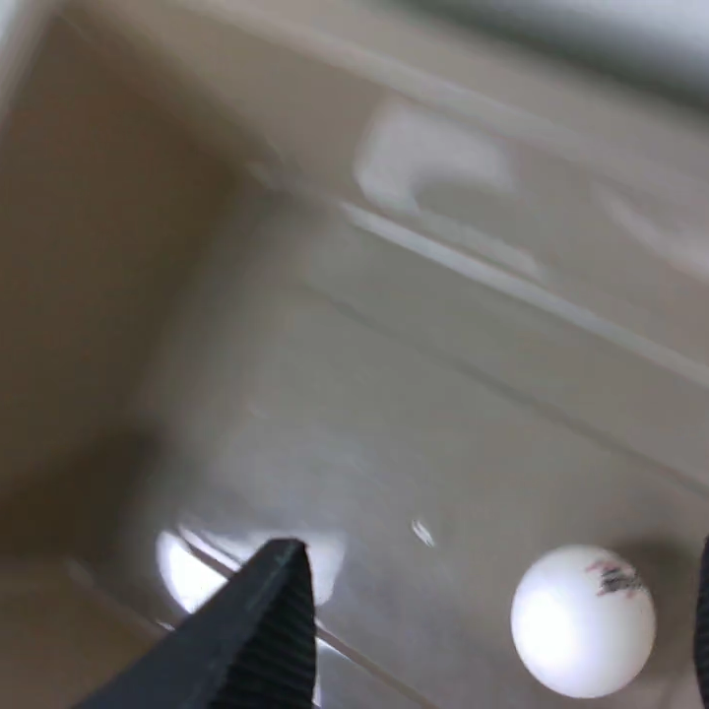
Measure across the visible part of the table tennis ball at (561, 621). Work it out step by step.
True span ≈ 3.9 cm
Edges: (511, 621), (655, 621)
Span in pixels = 655 - 511 = 144 px
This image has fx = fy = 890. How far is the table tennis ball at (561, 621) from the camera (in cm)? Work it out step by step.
Distance = focal length × true span / span in pixels = 890 × 3.9 / 144 = 24.1 cm
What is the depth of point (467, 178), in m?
0.260
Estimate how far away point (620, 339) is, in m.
0.277
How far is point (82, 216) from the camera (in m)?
0.275
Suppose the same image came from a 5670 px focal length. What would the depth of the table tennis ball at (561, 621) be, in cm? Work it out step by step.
Distance = focal length × true span / span in pixels = 5670 × 3.9 / 144 = 153.6 cm
